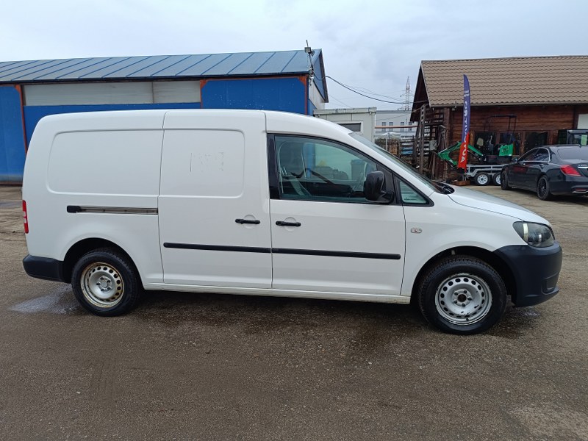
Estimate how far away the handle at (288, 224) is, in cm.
318.8
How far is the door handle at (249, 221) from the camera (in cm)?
323.6
